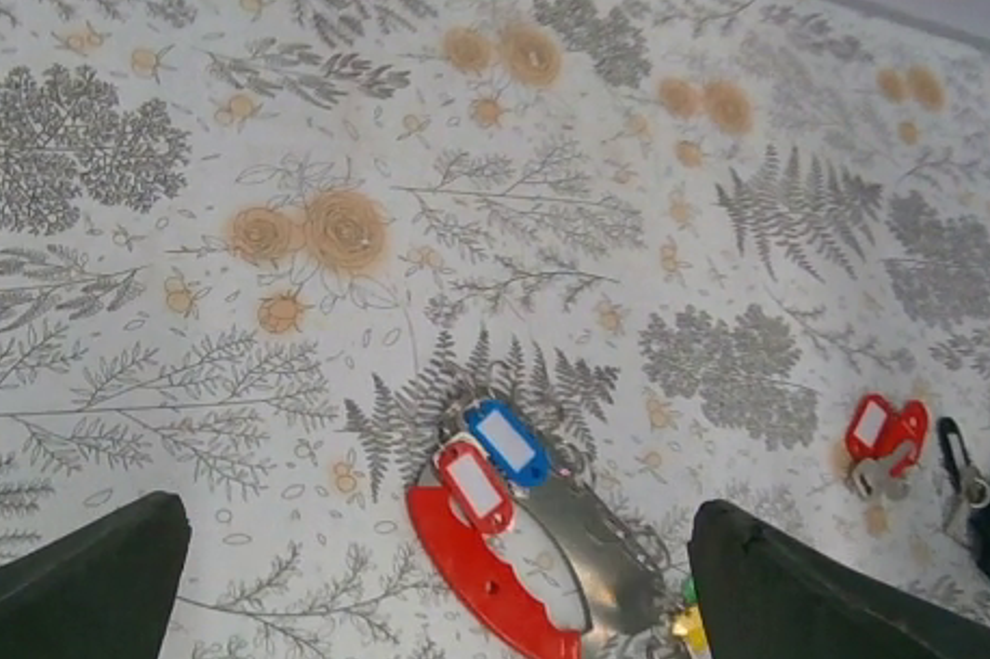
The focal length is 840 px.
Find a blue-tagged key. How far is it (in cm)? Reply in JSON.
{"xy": [493, 422], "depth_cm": 40.8}
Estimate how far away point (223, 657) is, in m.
0.342
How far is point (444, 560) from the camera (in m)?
0.386
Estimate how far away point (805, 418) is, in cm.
50.4
